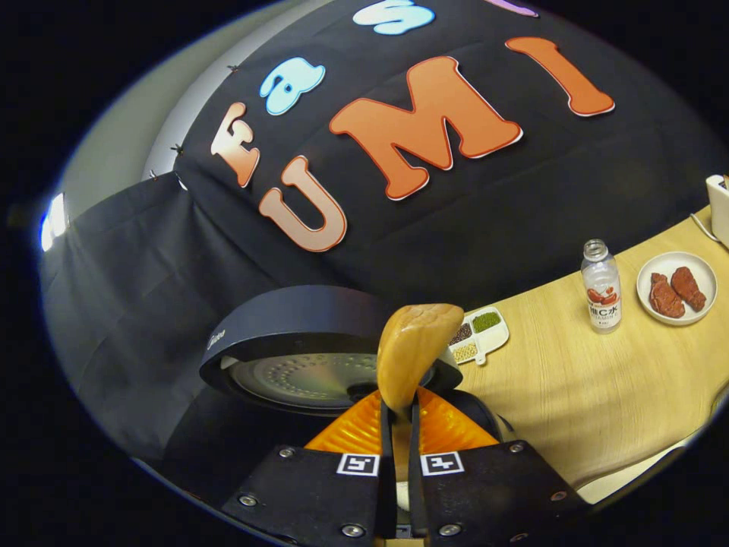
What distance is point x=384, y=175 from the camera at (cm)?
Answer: 50.5 centimetres.
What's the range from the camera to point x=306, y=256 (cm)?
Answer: 69.0 centimetres.
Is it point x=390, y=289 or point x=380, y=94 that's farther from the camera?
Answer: Point x=390, y=289.
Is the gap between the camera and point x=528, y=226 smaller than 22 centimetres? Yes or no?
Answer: No.
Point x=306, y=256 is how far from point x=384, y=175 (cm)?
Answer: 33.8 centimetres.
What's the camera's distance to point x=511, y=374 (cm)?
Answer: 34.5 centimetres.
